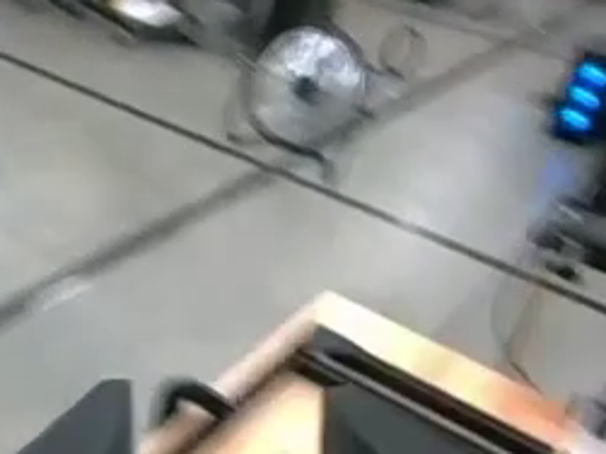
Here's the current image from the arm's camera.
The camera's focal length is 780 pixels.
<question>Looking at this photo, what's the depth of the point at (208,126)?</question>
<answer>363.0 centimetres</answer>
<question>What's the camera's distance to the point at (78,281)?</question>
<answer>233.4 centimetres</answer>
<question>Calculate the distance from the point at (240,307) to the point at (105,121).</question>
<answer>147.9 centimetres</answer>
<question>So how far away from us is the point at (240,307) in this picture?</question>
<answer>238.4 centimetres</answer>
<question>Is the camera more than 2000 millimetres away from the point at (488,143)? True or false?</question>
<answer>true</answer>
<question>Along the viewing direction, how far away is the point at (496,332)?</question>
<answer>256.6 centimetres</answer>
